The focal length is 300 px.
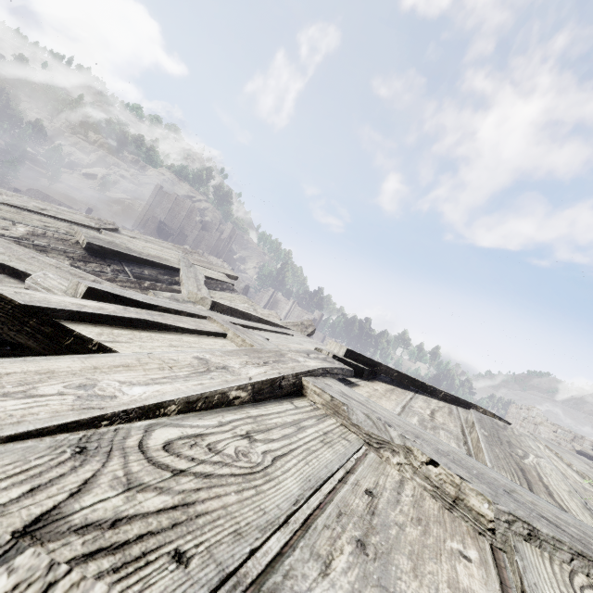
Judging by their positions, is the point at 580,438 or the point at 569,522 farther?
the point at 580,438

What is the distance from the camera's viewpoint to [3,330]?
47.4 inches

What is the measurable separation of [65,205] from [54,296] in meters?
66.5

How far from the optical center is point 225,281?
809cm

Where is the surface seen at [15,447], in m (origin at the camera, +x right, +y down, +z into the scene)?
(-0.66, 0.35, 0.70)

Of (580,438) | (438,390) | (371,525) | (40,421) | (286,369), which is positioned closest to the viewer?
(40,421)

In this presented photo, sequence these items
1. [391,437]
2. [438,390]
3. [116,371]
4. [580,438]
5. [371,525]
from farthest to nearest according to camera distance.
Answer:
1. [580,438]
2. [438,390]
3. [391,437]
4. [116,371]
5. [371,525]

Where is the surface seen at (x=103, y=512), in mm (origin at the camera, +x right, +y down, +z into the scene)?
(-404, 453, 621)

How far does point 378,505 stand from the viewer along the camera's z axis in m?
1.13

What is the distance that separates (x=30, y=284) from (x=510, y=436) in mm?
4939

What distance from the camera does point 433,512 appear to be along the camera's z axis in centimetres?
124

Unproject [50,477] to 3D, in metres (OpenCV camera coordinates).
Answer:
(-0.54, 0.40, 0.65)

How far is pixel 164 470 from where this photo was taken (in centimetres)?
82

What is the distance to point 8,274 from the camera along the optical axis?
11.8 ft

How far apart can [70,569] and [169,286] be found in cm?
594

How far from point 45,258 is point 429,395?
610cm

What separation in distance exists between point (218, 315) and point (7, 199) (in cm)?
445

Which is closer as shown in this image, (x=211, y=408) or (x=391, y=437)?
(x=211, y=408)

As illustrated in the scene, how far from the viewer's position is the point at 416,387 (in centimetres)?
457

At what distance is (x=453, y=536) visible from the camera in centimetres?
112

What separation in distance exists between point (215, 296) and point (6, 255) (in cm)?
363

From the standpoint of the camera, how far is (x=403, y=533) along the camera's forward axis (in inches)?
40.3

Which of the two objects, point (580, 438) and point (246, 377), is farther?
point (580, 438)
